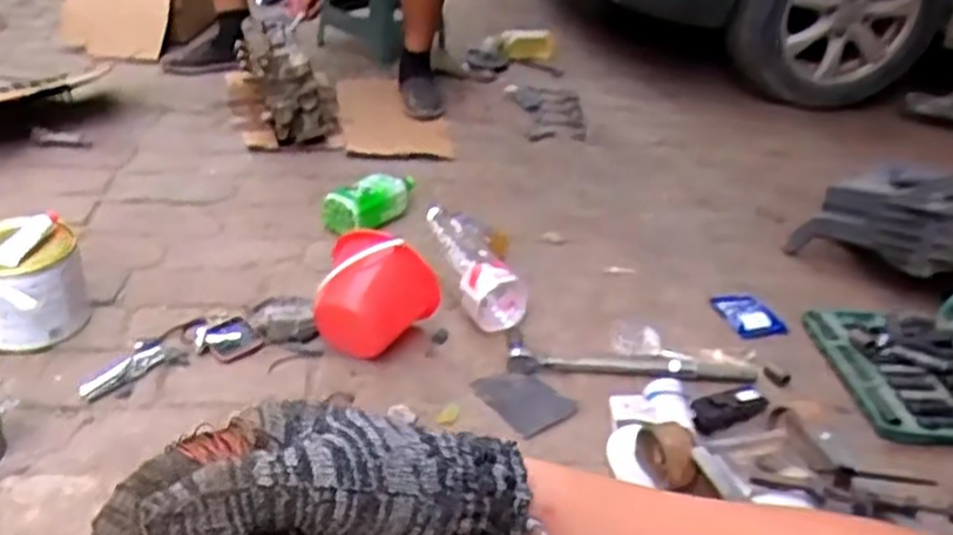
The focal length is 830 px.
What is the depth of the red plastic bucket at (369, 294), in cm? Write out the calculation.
Edges: (373, 229), (373, 359)
True span ≈ 19.6 cm
Span in the image = 359 − 229 = 130 px
Distance = focal length × true span ÷ span in the image = 830 × 19.6 ÷ 130 = 125.1 cm
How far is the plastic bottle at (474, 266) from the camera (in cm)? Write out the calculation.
Edges: (435, 205), (514, 327)
True span ≈ 25.9 cm
Span in the image = √((514 − 435)² + (327 − 205)²) = 145 px
Distance = focal length × true span ÷ span in the image = 830 × 25.9 ÷ 145 = 148.3 cm
